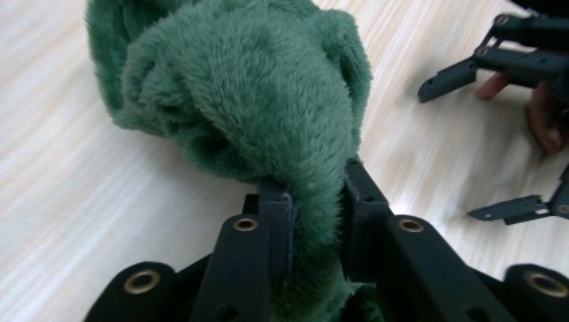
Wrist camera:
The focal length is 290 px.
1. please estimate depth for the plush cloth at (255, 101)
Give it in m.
0.081
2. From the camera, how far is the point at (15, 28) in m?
0.198
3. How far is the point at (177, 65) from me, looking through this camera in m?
0.086
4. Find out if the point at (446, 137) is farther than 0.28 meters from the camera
No
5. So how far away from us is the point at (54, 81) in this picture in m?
0.191
